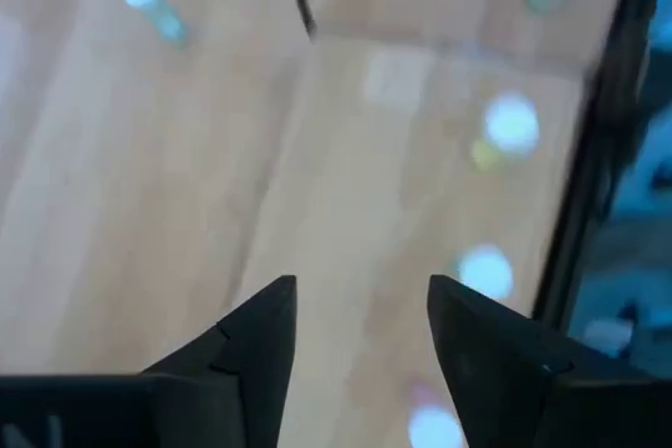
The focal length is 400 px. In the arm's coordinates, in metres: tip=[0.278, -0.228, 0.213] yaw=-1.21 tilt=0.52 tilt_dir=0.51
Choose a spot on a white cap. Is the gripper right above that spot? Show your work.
White cap: pixel (484, 268)
Where the gripper would land: (361, 295)
Gap right in the picture ≈ 0.065 m
Gap up in the picture ≈ 0.014 m
Picture right, in the arm's axes = (cos(yaw), sin(yaw)) = (cos(-1.21), sin(-1.21)) = (0.353, -0.936)
Picture up, in the arm's axes = (-sin(yaw), cos(yaw)) = (0.936, 0.353)
Move = gap right * picture right + gap up * picture up = 0.065 * (0.353, -0.936) + 0.014 * (0.936, 0.353) = (0.036, -0.056) m
Target = tip + move = (0.278, -0.228) + (0.036, -0.056) = (0.314, -0.284) m
Length of the move = sqrt(0.036^2 + (-0.056)^2) = 0.067 m
Lined up (within 0.02 m)? 0.067 >= 0.02, so no
